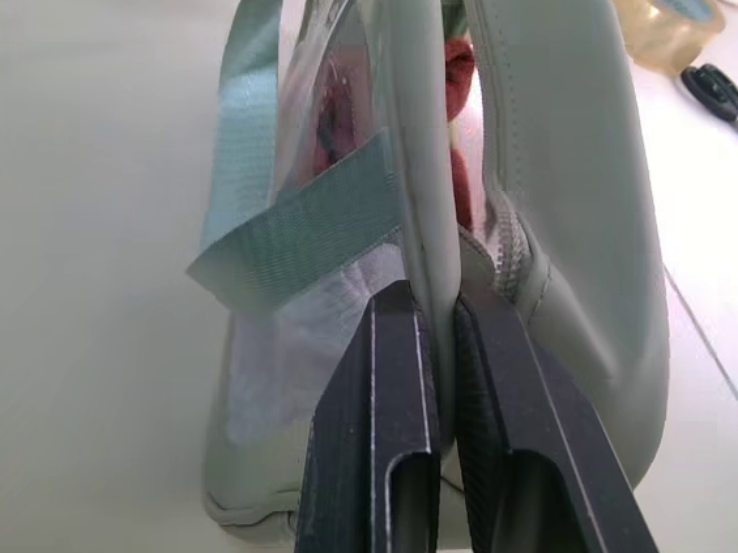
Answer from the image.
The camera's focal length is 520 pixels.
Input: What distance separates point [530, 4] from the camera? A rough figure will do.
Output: 119 mm.
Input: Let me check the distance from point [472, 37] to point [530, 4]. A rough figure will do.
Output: 16 mm.
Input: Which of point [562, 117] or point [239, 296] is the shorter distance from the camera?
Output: Point [562, 117].
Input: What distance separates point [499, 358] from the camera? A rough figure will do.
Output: 67 mm.
